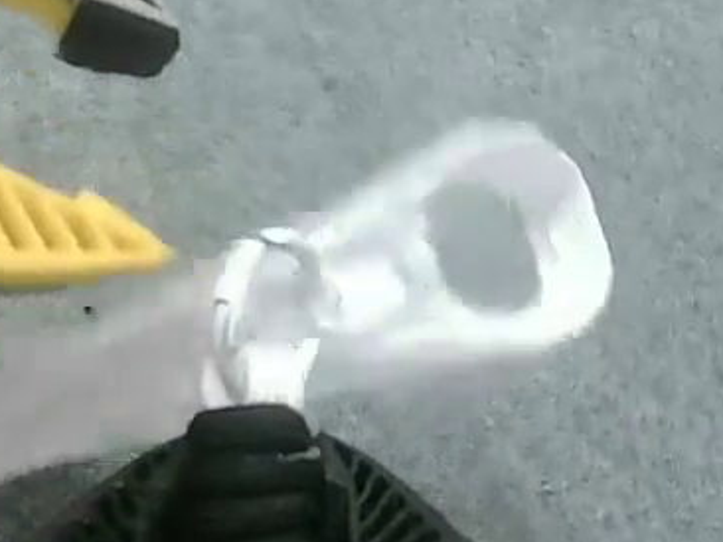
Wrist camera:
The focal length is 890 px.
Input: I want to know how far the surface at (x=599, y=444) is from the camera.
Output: 0.401 m
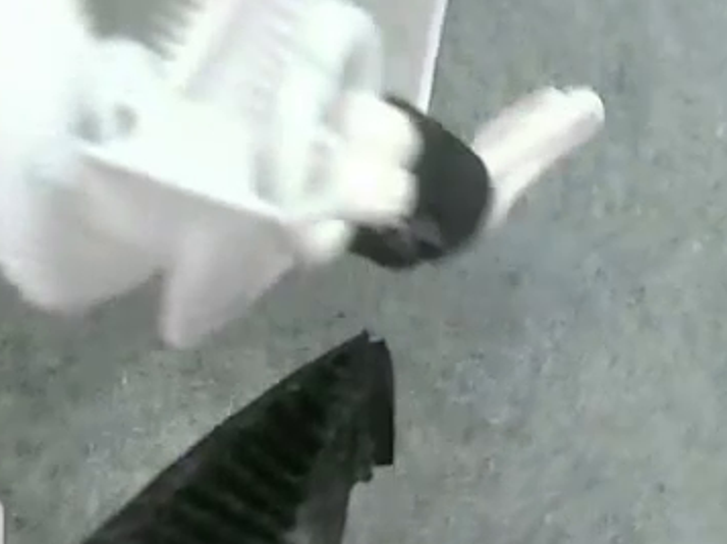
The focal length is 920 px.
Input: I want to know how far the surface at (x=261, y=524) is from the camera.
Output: 0.099 m
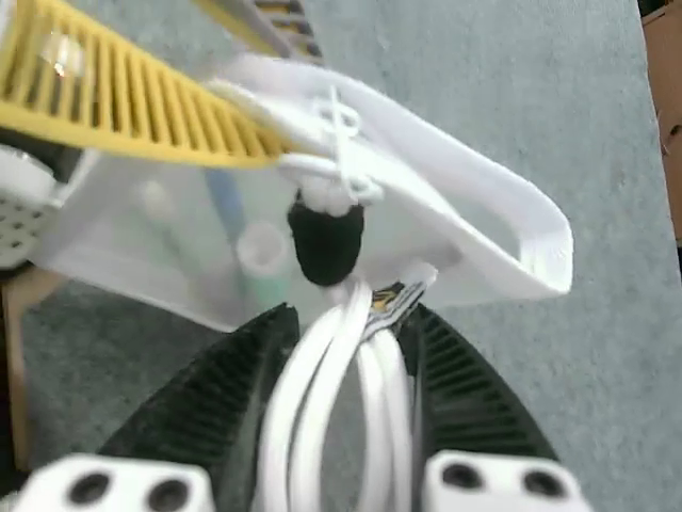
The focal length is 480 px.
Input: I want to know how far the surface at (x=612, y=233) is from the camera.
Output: 0.447 m
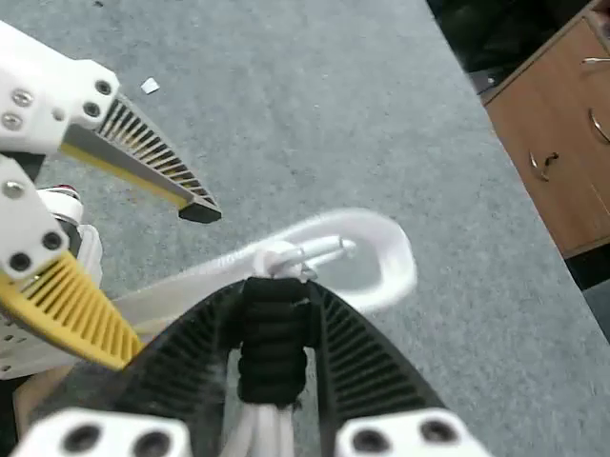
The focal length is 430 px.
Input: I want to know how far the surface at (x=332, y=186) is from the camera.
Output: 0.453 m
